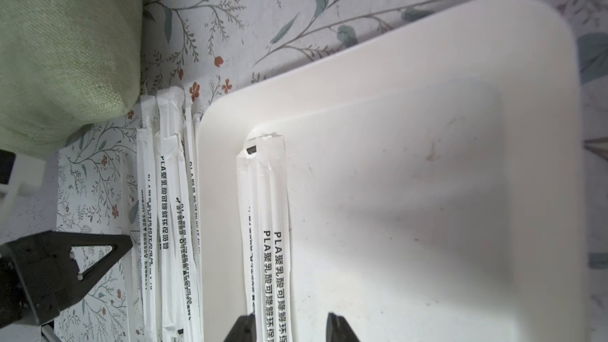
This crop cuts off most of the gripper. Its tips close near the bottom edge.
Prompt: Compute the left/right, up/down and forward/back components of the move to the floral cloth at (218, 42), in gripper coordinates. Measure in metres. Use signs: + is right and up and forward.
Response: [-0.070, 0.113, 0.193]

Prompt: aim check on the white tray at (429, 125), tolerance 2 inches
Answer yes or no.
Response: No.

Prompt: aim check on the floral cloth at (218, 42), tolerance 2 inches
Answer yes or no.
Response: No.

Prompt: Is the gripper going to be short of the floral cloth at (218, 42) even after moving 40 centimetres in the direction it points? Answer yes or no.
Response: No.

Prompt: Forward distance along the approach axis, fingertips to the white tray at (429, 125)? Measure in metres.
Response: 0.071

